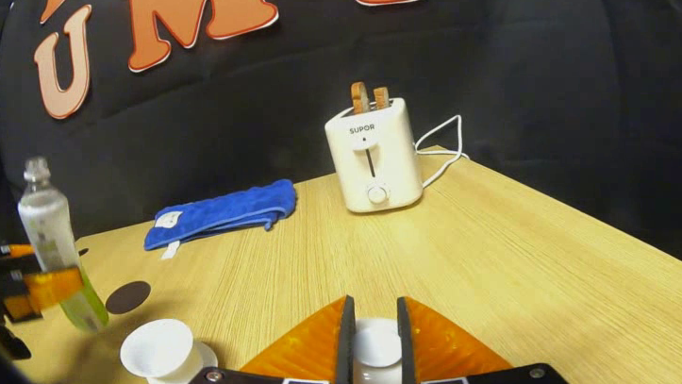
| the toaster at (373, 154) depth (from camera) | 17 inches |
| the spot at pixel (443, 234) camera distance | 14 inches |
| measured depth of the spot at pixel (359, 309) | 11 inches |
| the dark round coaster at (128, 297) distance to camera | 14 inches |
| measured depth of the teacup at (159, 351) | 7 inches |
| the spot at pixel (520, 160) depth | 24 inches |
